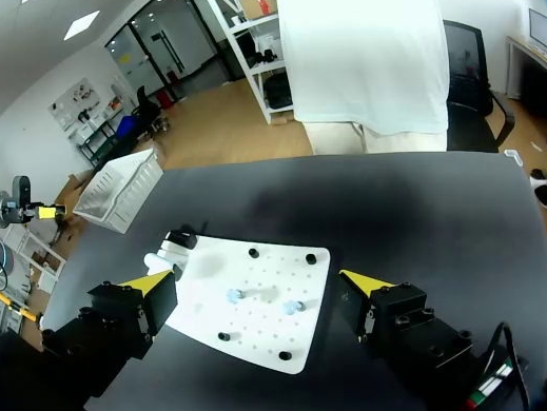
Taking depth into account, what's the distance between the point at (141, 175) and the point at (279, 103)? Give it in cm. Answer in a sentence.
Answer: In the real scene, the point at (141, 175) and the point at (279, 103) are separated by 163.8 cm, point to point.
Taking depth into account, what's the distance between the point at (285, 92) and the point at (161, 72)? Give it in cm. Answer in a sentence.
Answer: In the real scene, the point at (285, 92) and the point at (161, 72) are separated by 364.0 cm, point to point.
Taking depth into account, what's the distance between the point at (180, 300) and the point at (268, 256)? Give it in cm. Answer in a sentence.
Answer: In the real scene, the point at (180, 300) and the point at (268, 256) are separated by 15.0 cm, point to point.
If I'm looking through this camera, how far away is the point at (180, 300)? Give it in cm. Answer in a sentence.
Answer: In this image, the depth of the point at (180, 300) is roughly 29.2 cm.
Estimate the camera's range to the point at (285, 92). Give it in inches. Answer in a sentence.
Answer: The point at (285, 92) sits 70.2 in from the camera.
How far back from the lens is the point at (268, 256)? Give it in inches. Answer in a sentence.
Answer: The point at (268, 256) sits 11.7 in from the camera.
